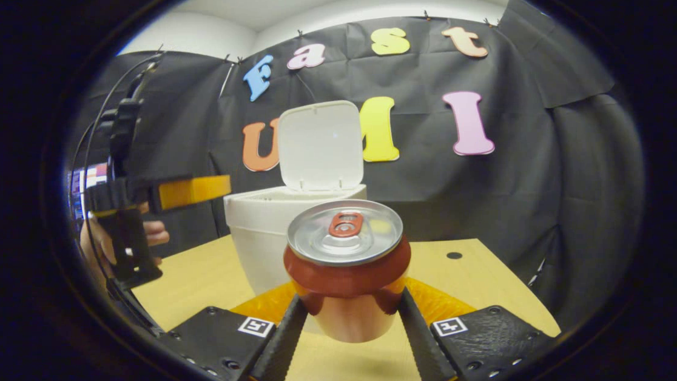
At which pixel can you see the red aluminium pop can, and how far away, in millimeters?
[346,268], 73 millimeters

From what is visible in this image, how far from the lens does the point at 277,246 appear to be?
0.769ft

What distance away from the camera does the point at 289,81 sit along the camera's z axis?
87.1 centimetres

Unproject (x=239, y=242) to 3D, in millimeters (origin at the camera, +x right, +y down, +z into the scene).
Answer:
(-153, 88, 258)

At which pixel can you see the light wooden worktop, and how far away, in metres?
(480, 283), 0.336 metres

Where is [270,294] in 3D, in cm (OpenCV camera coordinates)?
(-4.6, 7.6, 10.3)

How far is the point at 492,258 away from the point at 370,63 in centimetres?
103.6

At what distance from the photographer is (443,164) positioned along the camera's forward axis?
2.039 ft

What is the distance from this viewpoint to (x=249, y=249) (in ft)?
0.830

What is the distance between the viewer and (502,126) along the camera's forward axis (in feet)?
1.631

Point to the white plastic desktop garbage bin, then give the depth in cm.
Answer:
[267, 234], 23.4 cm

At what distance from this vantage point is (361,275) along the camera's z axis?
7.2 centimetres

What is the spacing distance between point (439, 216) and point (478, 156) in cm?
30.3

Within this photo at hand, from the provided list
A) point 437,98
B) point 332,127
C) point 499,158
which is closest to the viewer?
point 332,127

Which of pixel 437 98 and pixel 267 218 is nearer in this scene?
pixel 267 218

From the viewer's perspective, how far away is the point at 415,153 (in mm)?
666

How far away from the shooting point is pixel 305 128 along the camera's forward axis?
0.398 metres

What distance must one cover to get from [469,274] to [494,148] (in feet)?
1.685

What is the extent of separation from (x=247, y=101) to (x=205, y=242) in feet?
3.352

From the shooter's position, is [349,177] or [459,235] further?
[459,235]
